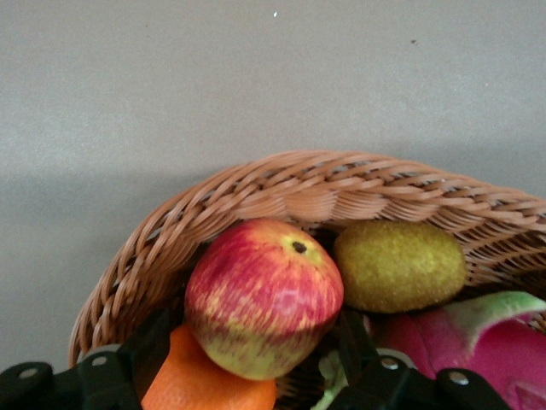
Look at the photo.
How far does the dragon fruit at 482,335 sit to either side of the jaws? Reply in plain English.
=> The lateral move that lines the hand up with the dragon fruit at 482,335 is 0.10 m to the right.
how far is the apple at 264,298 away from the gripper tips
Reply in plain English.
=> The distance separating the apple at 264,298 from the fingertips is 0.04 m.
